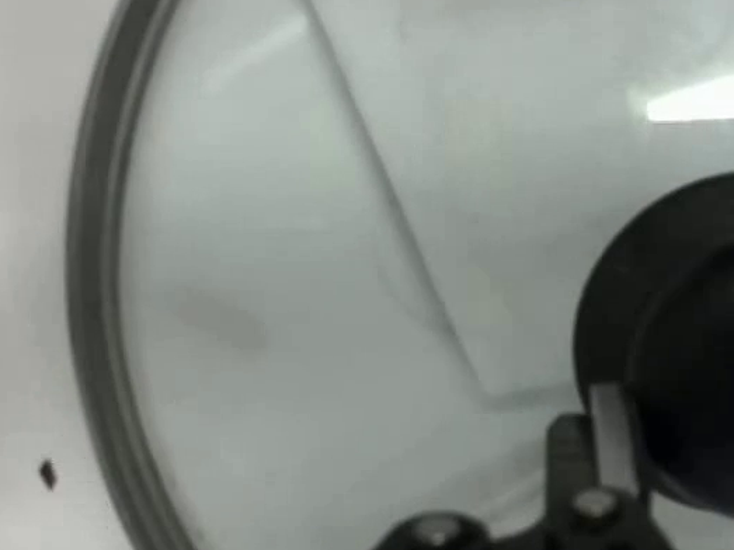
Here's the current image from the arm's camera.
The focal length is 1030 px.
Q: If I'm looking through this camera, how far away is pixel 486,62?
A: 20.8 centimetres.
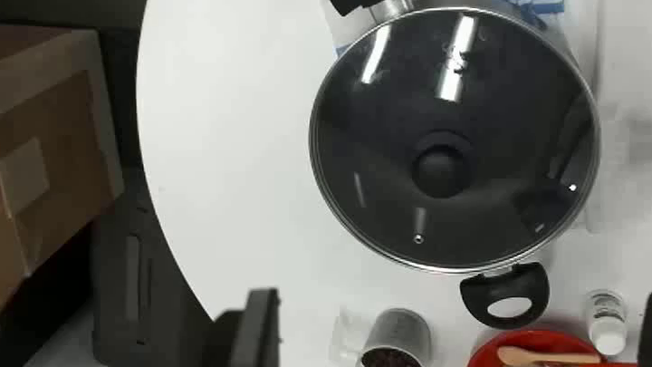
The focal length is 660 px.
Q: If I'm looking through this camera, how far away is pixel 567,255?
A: 71.6 centimetres.
